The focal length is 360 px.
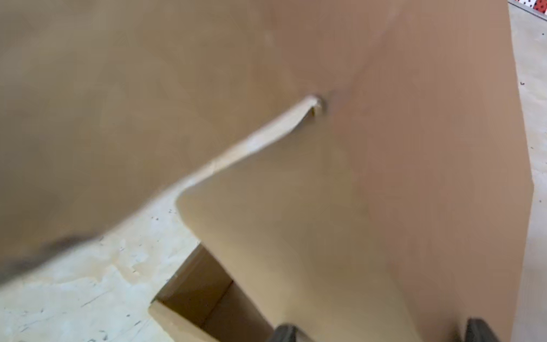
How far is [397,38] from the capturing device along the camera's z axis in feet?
0.226

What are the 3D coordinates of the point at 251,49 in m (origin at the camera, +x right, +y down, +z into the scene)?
(-0.002, -0.015, 0.048)

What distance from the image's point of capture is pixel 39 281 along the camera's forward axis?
10.66 inches

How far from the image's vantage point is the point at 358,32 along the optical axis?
0.197 feet

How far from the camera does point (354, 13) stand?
0.194ft

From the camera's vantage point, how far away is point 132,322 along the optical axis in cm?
24.4

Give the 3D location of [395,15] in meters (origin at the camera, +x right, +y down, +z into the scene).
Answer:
(0.024, -0.029, 0.068)

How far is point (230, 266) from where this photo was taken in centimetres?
10.7

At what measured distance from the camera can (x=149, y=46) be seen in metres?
0.046

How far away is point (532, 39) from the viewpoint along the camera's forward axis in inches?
13.77

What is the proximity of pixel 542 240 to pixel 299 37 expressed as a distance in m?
0.254

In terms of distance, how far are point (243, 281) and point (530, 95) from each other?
1.092 ft

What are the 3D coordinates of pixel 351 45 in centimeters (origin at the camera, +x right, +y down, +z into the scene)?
(1.3, -2.0, 5.9)

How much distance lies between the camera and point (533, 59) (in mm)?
330
